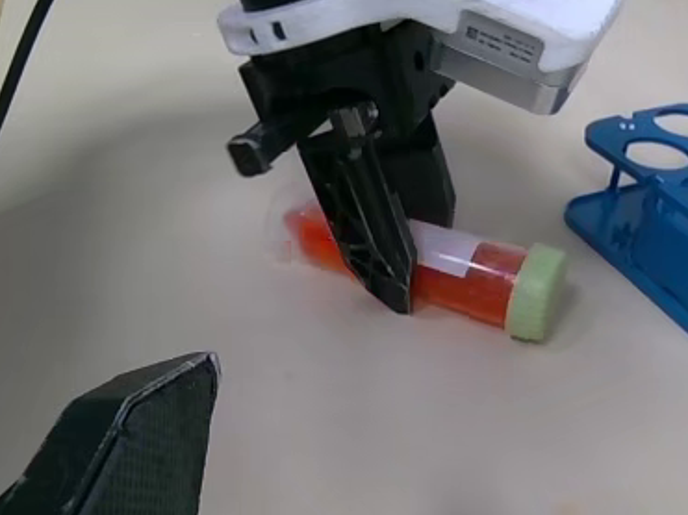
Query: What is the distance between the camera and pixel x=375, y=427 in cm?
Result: 23.4 cm
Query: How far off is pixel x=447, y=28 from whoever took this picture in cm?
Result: 21.2 cm
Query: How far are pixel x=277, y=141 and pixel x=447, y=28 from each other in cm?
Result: 6.2 cm
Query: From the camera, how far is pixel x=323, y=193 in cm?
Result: 26.3 cm
